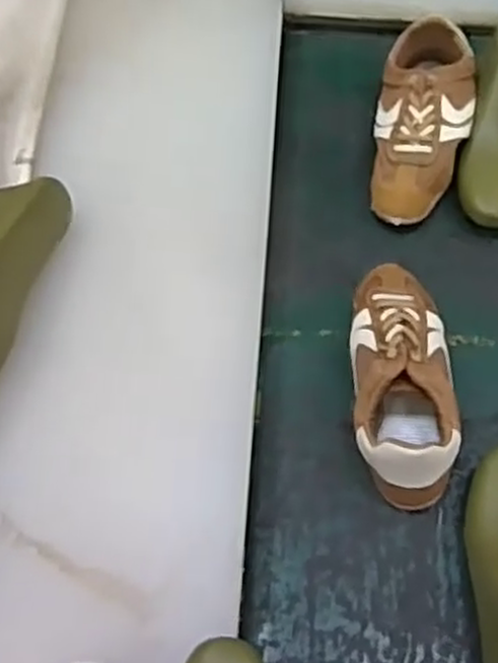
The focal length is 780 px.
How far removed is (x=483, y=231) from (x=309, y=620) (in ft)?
1.449

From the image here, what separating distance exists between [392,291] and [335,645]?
12.81 inches

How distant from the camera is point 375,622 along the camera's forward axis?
2.046 feet

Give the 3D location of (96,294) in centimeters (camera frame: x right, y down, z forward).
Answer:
(-13.8, -3.2, 73.7)

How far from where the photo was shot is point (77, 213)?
78.9cm

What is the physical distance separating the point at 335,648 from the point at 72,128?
576mm

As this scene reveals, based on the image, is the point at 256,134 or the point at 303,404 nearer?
the point at 303,404

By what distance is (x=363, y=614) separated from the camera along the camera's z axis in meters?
0.628

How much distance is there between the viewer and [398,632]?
61.8 cm

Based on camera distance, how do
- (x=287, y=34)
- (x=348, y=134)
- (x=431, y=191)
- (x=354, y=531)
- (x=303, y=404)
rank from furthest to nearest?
(x=287, y=34)
(x=348, y=134)
(x=431, y=191)
(x=303, y=404)
(x=354, y=531)

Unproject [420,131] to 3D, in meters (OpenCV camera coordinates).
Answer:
(0.179, -0.207, 0.831)

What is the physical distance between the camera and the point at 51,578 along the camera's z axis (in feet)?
2.001

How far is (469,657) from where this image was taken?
2.002 ft

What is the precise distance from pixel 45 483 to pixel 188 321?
0.190 meters

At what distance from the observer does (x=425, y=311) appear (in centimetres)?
71.5

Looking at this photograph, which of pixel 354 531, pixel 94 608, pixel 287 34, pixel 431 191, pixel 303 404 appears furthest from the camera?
pixel 287 34

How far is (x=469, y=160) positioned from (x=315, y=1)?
285 mm

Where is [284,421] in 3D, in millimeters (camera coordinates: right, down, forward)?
(33, 84, 727)

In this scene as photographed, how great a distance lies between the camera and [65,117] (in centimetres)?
85.3

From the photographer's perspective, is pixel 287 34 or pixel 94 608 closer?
pixel 94 608

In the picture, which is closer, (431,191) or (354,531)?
(354,531)

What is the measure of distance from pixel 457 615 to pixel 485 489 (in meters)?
0.110

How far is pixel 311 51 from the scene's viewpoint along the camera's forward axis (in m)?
0.979
